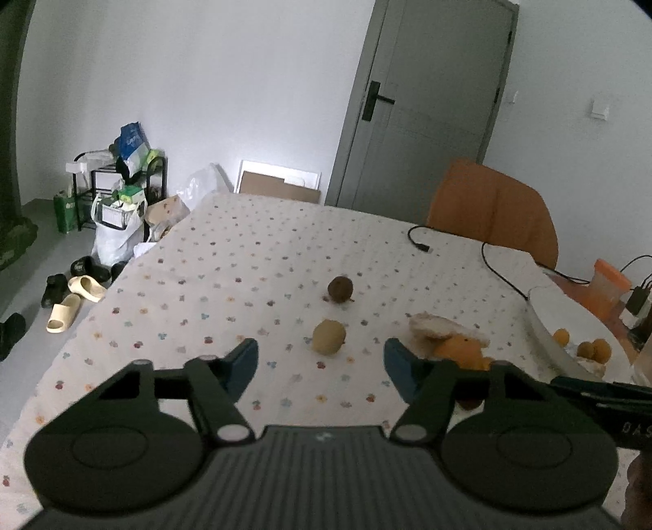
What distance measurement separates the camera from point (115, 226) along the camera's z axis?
1264 millimetres

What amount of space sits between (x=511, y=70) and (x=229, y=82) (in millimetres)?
1632

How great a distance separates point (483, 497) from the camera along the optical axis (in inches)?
1.43

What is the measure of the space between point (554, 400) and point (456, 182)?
74.4cm

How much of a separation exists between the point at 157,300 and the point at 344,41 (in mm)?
1637

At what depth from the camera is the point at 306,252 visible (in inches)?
14.57

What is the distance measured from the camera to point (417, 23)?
1176 millimetres

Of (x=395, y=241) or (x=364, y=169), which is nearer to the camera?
(x=395, y=241)

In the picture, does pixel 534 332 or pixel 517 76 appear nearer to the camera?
pixel 534 332

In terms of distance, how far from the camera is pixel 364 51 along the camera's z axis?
1273mm

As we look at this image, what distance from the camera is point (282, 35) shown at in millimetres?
1237

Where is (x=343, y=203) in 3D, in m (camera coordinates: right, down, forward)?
(0.111, -0.398, 1.714)

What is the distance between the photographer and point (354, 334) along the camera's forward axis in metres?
0.263

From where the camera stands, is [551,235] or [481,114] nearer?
[551,235]

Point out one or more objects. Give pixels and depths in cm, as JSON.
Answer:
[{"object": "yellowish fruit", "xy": [329, 336], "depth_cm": 22.7}]

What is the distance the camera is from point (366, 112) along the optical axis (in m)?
1.452

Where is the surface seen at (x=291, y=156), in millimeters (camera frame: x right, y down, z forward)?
(-178, -642, 1584)

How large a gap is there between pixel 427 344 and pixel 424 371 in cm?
18.1
